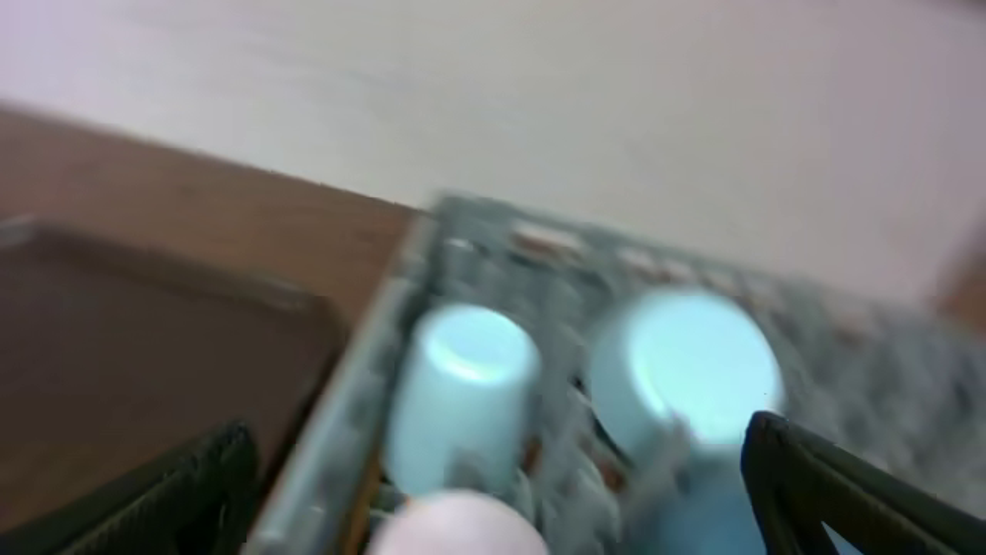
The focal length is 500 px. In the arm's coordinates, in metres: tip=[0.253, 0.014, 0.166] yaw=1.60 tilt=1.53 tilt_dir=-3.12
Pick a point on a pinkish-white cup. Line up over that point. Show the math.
Pinkish-white cup: pixel (455, 529)
Where the gripper would land: below the picture
Gap right in the picture ≈ 0.004 m
Gap up in the picture ≈ 0.033 m
Picture right, in the arm's axes = (cos(yaw), sin(yaw)) = (cos(1.60), sin(1.60)) = (-0.029, 1.000)
Picture up, in the arm's axes = (-sin(yaw), cos(yaw)) = (-1.000, -0.029)
Move = gap right × picture right + gap up × picture up = 0.004 × (-0.029, 1.000) + 0.033 × (-1.000, -0.029) = (-0.033, 0.003) m
New position = tip + move = (0.253, 0.014) + (-0.033, 0.003) = (0.220, 0.017) m
Length of the move = √((-0.033)² + 0.003²) = 0.033 m
Lined up to begin with (within 0.02 m)? 0.033 ≥ 0.02, so no
